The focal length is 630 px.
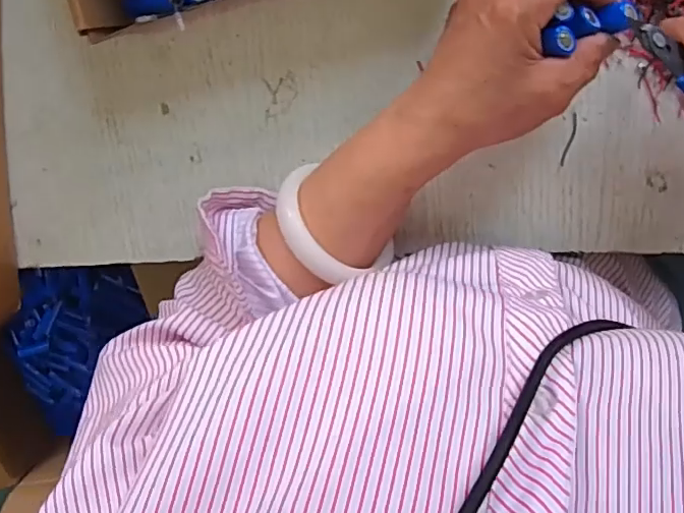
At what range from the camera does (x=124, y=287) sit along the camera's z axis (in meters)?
0.667

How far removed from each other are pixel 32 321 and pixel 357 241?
553 millimetres

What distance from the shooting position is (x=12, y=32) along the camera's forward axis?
0.357m

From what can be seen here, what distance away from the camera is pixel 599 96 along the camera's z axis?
1.136 feet

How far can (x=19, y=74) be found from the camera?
14.48 inches

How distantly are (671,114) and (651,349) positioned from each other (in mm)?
176

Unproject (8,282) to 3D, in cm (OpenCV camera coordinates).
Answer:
(-23.6, 1.6, 40.2)

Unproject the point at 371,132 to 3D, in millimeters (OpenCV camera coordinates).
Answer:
(15, -61, 307)

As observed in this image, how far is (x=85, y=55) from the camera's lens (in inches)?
14.28

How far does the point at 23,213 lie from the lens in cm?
40.4

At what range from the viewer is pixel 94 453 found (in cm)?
22.8

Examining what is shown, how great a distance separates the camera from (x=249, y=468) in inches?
8.77

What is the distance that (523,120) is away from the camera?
0.911ft

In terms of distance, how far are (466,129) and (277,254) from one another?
0.120m

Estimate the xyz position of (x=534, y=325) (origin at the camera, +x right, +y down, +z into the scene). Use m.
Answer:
(0.081, 0.028, 0.254)
